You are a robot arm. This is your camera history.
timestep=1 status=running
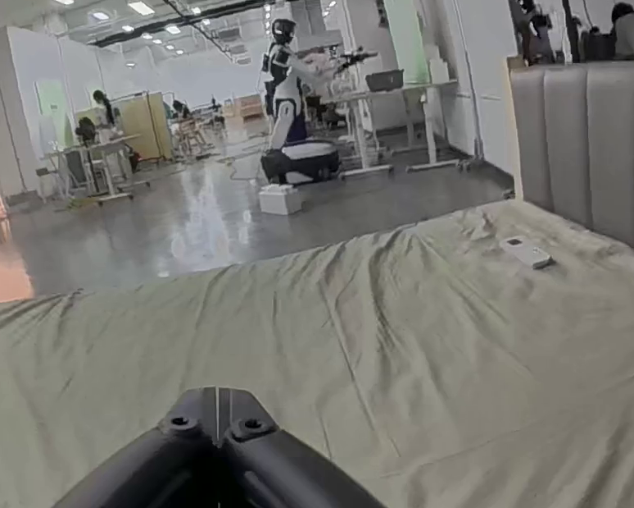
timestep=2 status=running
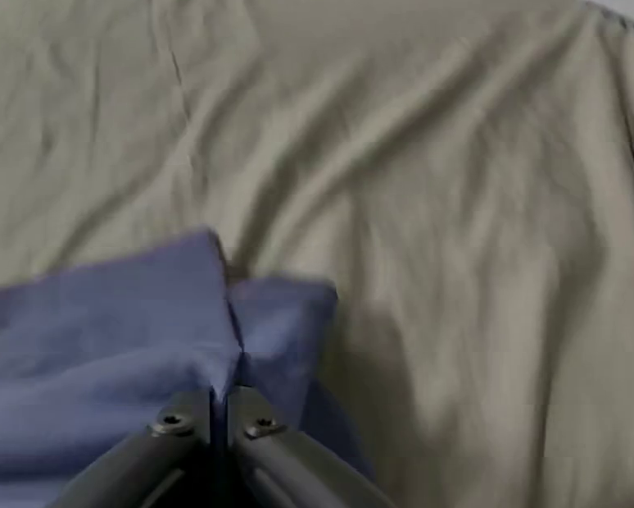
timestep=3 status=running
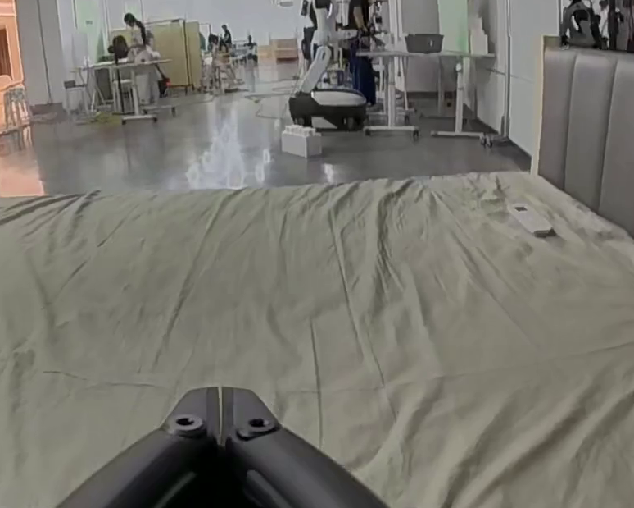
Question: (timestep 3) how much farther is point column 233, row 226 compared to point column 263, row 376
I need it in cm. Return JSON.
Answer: {"result_cm": 42}

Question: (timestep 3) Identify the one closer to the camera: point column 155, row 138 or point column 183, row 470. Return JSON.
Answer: {"result": "point column 183, row 470"}

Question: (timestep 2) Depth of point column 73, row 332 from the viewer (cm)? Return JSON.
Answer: {"result_cm": 21}

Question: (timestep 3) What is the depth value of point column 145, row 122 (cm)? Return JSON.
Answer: {"result_cm": 530}

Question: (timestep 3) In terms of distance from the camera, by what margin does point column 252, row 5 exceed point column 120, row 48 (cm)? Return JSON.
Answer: {"result_cm": 125}

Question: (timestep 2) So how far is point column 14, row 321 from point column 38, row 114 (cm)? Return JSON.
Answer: {"result_cm": 23}

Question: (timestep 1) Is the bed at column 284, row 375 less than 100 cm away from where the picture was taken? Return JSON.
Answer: {"result": true}

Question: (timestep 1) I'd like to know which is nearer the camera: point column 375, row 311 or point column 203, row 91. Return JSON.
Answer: {"result": "point column 375, row 311"}

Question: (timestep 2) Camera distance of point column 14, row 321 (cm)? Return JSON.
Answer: {"result_cm": 21}

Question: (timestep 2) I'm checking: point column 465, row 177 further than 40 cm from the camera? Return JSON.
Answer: {"result": false}

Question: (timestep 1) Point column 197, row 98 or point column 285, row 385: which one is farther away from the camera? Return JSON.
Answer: {"result": "point column 197, row 98"}

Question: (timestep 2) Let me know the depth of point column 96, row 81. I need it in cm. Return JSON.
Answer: {"result_cm": 37}

